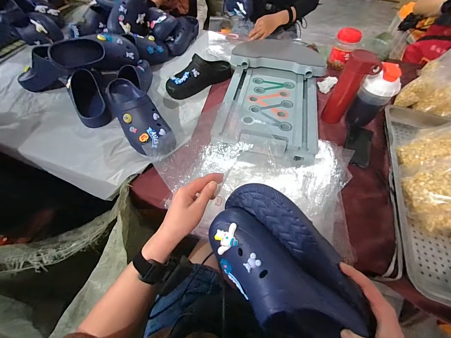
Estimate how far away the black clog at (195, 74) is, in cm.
81.4
